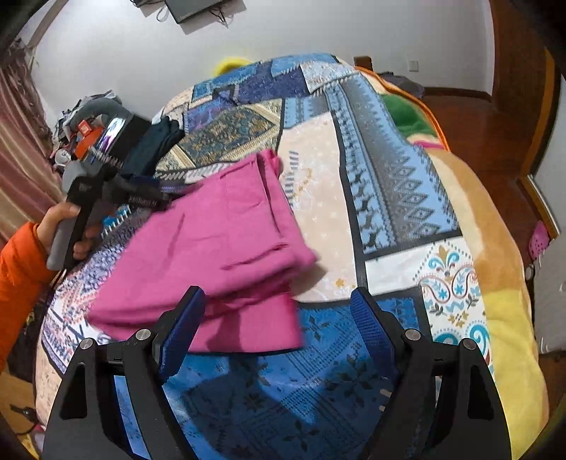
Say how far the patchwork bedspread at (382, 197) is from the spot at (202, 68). 61.0 inches.
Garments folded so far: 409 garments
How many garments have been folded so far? 409 garments
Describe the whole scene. A room with pale walls holds a bed covered by a patchwork spread, with a folded pink garment lying on it. A person in an orange sleeve holds a black device on the left, and dark gripper fingers reach in from the bottom. A reddish-brown floor and a doorway are visible on the right.
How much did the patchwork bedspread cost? The photo can't show what the bedspread cost, so I can't tell.
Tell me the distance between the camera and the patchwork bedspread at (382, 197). 6.5 inches.
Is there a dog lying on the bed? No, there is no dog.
